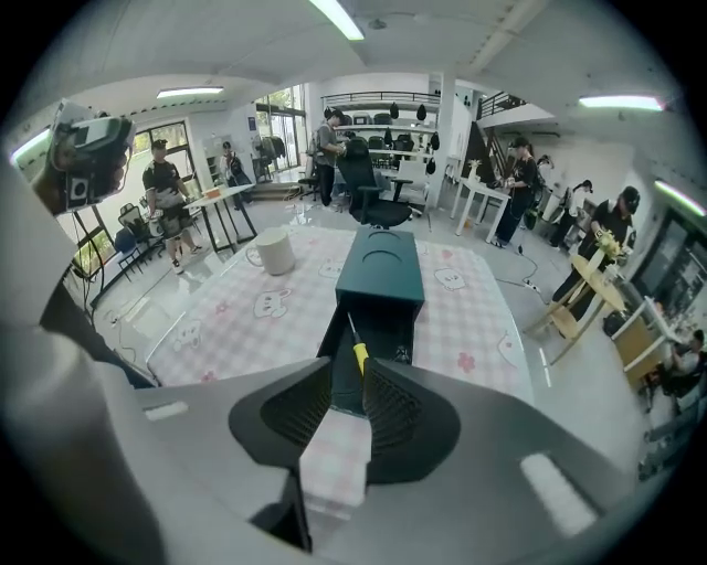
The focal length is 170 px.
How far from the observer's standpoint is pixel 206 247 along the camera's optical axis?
2.168 metres

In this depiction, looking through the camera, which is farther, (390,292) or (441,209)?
(441,209)

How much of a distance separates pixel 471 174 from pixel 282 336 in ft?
9.771

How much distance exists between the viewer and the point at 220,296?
14.01 inches

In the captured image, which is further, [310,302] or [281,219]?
[281,219]

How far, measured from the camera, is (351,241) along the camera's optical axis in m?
0.524

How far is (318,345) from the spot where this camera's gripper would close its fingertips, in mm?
186

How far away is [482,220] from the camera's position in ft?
8.515

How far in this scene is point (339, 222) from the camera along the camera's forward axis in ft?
8.143

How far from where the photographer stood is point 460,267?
41.6cm

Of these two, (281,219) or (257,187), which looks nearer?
(281,219)

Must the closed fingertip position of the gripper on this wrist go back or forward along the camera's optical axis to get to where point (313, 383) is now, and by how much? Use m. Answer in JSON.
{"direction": "back", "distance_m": 0.027}

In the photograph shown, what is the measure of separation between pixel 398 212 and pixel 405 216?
8.8cm

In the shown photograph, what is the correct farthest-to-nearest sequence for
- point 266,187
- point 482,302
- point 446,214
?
point 266,187, point 446,214, point 482,302

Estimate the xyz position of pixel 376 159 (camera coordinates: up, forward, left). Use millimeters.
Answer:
(2738, 3400, -624)

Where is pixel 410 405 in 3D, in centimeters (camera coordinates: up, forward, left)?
(-7.0, 7.4, -3.3)

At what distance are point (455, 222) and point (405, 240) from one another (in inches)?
109.85

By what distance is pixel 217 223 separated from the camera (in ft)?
9.377

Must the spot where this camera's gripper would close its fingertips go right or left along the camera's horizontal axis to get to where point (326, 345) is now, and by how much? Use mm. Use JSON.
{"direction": "left", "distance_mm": 27}

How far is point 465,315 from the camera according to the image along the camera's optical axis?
0.998 feet

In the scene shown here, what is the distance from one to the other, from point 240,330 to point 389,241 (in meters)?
0.384

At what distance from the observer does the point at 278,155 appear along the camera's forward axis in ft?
15.952

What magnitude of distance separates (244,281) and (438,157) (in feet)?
11.077

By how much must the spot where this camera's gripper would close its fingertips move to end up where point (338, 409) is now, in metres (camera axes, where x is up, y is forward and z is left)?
(-0.129, 0.084, 0.008)

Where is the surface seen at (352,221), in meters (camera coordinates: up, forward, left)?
(0.853, 2.493, -0.054)

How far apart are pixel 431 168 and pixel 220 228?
12.626ft

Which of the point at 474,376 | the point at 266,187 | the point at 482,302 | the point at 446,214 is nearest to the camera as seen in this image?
the point at 474,376
